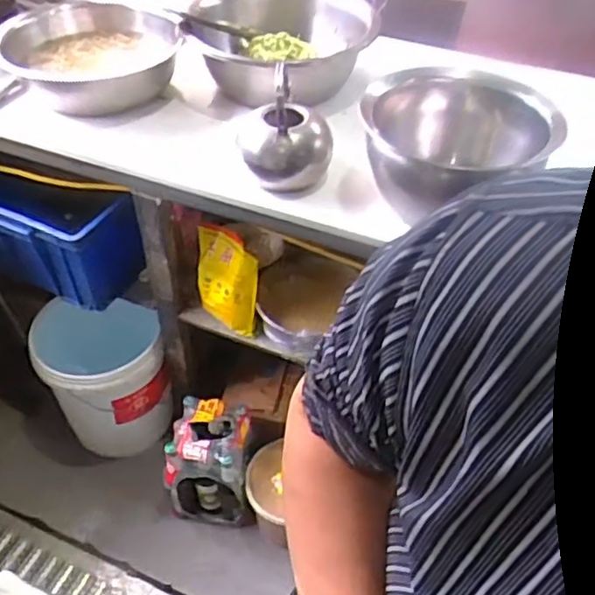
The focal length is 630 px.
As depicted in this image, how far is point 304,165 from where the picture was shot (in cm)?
106.2

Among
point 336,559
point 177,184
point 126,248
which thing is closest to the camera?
point 336,559

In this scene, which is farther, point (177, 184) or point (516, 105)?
point (177, 184)

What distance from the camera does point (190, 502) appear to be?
1529mm

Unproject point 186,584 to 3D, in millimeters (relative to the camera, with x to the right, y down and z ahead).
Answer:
(-257, 668, 1474)

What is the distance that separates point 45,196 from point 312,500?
118.0cm

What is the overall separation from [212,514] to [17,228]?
806 mm

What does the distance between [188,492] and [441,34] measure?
1.954m

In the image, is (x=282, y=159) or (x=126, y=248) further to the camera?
(x=126, y=248)

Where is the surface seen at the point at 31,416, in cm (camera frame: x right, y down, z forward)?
(-70.0, 31.3, 167.2)

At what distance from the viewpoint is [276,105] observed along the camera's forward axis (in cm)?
101.4

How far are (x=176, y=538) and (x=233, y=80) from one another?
41.73 inches

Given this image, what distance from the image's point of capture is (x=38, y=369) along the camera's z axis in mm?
1445

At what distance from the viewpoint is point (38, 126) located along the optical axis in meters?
1.252

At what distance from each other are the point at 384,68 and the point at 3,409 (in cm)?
136.1

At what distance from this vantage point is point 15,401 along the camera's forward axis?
1.809m

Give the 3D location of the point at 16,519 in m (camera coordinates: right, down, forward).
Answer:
(-0.717, 0.566, 1.617)

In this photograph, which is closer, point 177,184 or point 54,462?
point 177,184

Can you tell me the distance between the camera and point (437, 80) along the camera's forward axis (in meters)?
1.094

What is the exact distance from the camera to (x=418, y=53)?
140.4 cm

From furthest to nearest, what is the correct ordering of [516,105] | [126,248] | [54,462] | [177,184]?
[54,462] > [126,248] > [177,184] > [516,105]

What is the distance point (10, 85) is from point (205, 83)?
403 millimetres

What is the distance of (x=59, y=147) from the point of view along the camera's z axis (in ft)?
4.067
